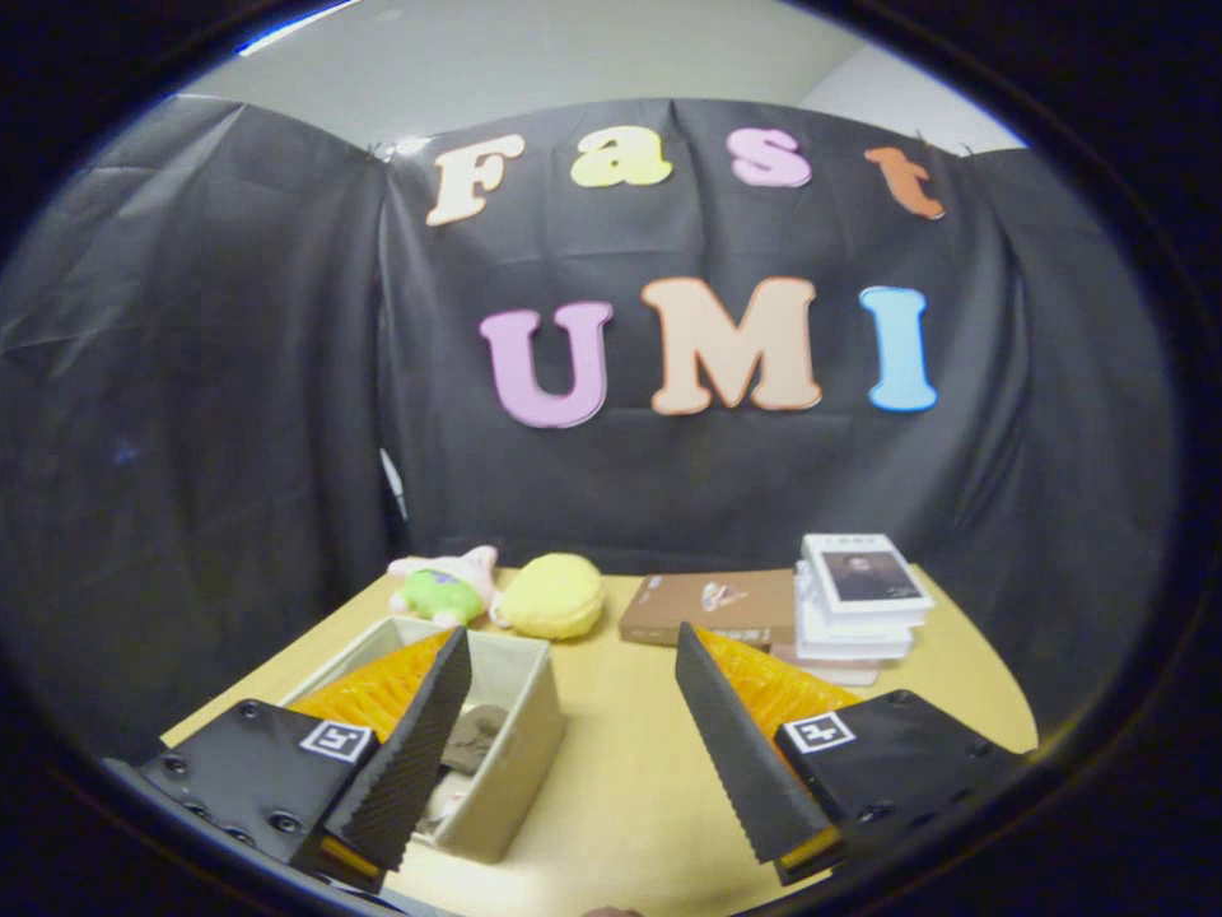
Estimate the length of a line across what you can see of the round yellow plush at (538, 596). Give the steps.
Actual size ≈ 14.9 cm
Edge pixels: (503, 596), (602, 596)
Size in the image = 602 - 503 = 99 px
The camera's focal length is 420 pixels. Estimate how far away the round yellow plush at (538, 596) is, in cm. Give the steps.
Distance = focal length · actual size / size in the image = 420 · 14.9 / 99 = 63.2 cm
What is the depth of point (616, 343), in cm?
85.7
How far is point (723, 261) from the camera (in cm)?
74.5
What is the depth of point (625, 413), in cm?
89.3
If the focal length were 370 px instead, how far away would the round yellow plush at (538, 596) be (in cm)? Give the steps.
Distance = focal length · actual size / size in the image = 370 · 14.9 / 99 = 55.7 cm
